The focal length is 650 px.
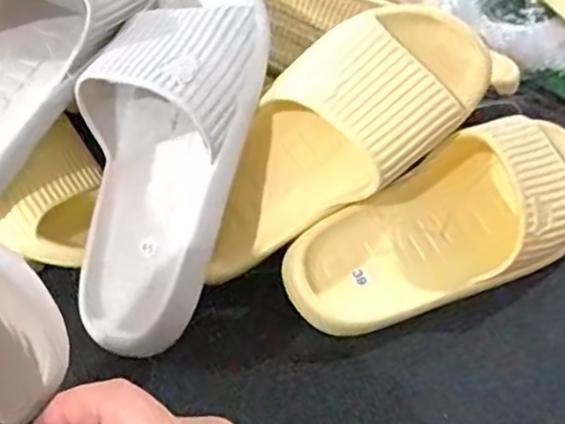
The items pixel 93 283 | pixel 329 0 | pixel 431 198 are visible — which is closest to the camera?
pixel 93 283

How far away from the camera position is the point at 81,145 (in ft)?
1.682

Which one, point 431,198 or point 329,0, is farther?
point 329,0

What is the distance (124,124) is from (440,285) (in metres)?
0.246

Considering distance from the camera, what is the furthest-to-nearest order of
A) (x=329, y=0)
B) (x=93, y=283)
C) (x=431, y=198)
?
(x=329, y=0) → (x=431, y=198) → (x=93, y=283)

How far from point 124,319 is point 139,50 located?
0.591 ft

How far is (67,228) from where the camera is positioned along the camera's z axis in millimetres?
488

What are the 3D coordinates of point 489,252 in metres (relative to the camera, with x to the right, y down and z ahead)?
(0.140, 0.028, 0.495)

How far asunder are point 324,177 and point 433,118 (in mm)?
77

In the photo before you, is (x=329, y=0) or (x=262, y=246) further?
(x=329, y=0)

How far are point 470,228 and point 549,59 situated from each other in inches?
21.58

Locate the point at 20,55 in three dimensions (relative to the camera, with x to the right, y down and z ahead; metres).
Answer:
(-0.196, -0.119, 0.464)

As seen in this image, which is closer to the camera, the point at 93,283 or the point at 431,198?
the point at 93,283

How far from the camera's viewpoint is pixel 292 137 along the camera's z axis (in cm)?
46.1

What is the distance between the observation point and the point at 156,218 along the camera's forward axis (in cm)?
43.6

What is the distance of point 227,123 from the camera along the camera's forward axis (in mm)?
422

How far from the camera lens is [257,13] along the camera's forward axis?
459 mm

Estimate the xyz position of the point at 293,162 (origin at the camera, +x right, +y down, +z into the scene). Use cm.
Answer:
(0.6, -3.5, 46.1)

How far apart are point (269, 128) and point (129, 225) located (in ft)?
0.393

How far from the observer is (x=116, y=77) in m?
0.415

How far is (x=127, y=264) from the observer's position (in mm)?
429

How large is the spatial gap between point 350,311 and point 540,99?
0.541m

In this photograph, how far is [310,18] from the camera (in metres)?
0.580
